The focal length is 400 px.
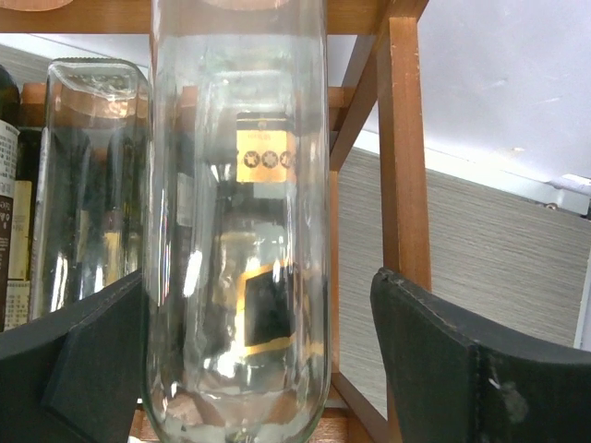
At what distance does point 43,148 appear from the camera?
0.216 meters

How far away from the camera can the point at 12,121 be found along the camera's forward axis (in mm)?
243

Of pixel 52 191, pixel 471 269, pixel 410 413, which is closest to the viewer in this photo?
pixel 410 413

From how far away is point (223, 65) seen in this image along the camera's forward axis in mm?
126

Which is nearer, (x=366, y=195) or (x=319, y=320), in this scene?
(x=319, y=320)

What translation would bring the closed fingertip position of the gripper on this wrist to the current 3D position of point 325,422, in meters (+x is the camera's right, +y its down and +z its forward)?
(0.029, 0.095, 0.079)

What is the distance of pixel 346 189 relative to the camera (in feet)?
1.339

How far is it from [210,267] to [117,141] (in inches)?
5.70

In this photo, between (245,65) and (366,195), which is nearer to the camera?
(245,65)

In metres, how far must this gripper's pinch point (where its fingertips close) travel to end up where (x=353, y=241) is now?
0.260

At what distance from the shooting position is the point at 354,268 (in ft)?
1.295

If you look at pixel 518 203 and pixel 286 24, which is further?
pixel 518 203

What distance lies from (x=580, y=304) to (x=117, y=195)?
0.432 m

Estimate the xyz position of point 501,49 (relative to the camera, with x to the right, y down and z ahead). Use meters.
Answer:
(0.138, -0.116, 0.277)

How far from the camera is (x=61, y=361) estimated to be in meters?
0.077

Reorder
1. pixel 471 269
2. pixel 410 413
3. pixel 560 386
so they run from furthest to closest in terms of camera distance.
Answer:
pixel 471 269 → pixel 410 413 → pixel 560 386

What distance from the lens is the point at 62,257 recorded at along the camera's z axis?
0.683 feet

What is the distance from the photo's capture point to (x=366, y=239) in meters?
0.400

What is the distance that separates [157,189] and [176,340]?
0.046m

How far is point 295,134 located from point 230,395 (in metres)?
0.080

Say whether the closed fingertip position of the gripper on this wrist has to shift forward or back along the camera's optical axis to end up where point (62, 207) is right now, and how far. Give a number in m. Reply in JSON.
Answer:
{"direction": "forward", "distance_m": 0.061}

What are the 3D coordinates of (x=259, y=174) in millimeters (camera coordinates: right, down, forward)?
(-11, -14, 121)

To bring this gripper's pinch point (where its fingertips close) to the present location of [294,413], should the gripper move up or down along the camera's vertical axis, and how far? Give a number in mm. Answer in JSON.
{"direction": "down", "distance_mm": 36}

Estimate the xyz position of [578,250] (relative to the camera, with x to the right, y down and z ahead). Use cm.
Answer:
(28.3, 2.9, 41.4)

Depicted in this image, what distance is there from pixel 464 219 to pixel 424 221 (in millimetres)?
288

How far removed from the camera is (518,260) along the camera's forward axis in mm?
408

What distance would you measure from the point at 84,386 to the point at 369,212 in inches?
13.50
